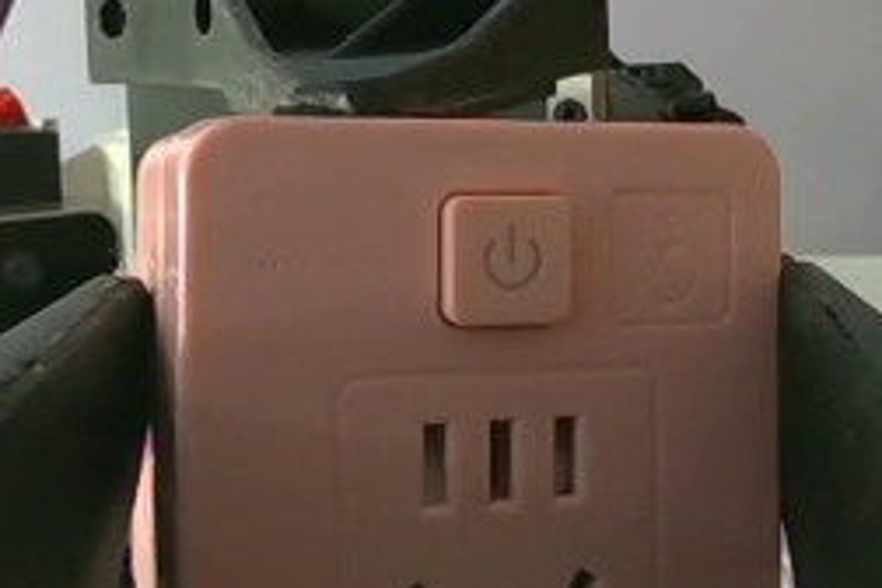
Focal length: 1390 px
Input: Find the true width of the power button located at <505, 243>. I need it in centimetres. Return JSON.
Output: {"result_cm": 1.2}
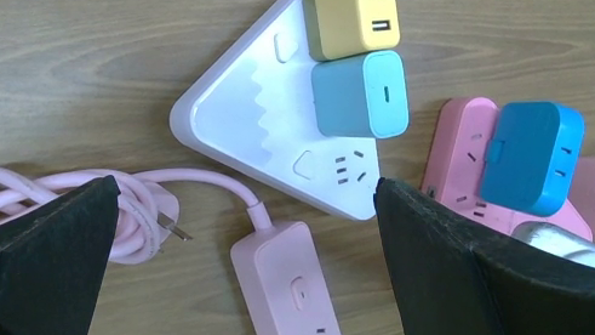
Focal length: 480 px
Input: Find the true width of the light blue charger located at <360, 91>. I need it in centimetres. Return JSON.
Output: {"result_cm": 4.7}
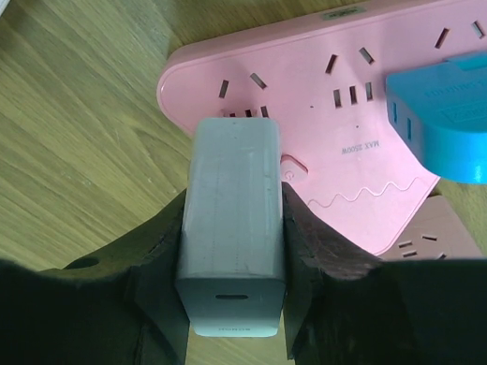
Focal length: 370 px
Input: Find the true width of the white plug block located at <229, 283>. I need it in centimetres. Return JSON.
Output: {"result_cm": 2.8}
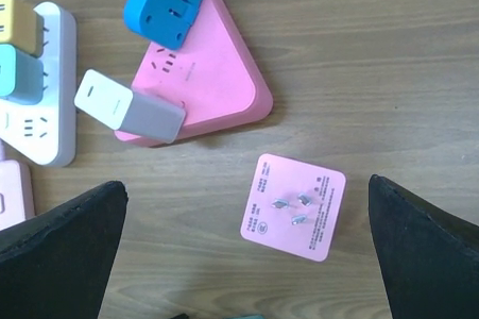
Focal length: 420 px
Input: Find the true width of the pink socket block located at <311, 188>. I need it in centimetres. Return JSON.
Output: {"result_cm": 5.9}
